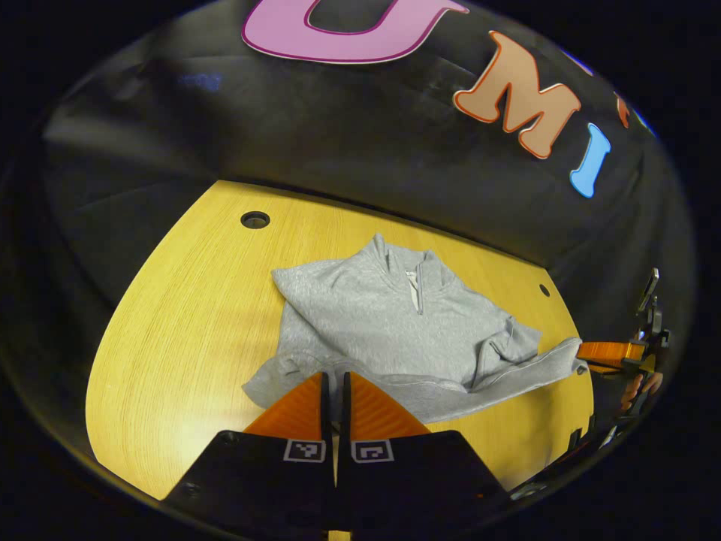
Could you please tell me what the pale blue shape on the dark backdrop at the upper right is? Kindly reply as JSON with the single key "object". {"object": "letter I"}
Could you tell me how far apart the yellow wooden table at <188, 338> and the grey sweatshirt at <384, 315> really are? 10.1 inches
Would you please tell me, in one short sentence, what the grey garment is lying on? The grey garment is lying on a wooden table.
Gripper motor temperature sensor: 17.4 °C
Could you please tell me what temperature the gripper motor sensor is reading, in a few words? It reads 17.4 °C.
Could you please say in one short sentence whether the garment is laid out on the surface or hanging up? The garment is laid out on the surface, partly folded.
